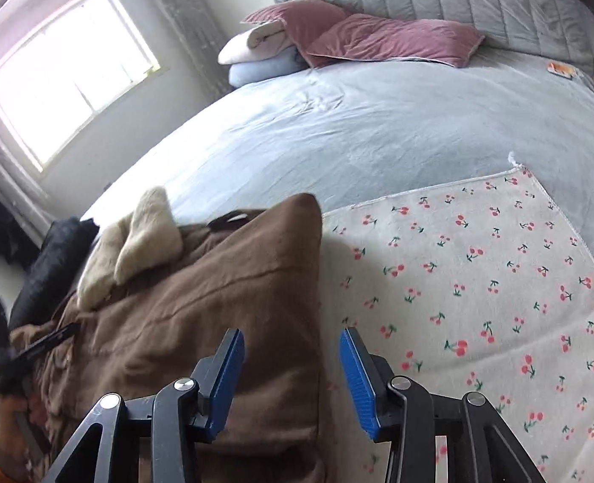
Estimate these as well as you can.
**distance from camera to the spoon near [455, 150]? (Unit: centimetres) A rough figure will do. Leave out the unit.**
Spoon not visible.

